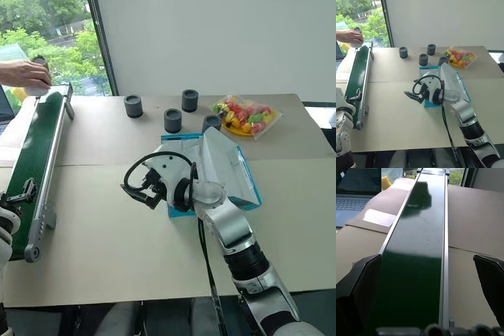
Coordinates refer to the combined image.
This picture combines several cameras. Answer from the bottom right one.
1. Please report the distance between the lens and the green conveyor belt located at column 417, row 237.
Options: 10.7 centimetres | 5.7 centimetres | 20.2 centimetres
20.2 centimetres
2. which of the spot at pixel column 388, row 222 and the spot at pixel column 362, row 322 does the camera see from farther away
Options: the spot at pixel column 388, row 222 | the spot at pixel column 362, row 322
the spot at pixel column 388, row 222
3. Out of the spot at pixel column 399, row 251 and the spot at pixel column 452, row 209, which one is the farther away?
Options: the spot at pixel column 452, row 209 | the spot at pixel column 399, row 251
the spot at pixel column 452, row 209
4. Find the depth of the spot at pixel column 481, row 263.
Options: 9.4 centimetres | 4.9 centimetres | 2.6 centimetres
9.4 centimetres
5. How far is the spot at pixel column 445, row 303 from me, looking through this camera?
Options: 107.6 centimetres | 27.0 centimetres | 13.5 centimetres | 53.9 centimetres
13.5 centimetres
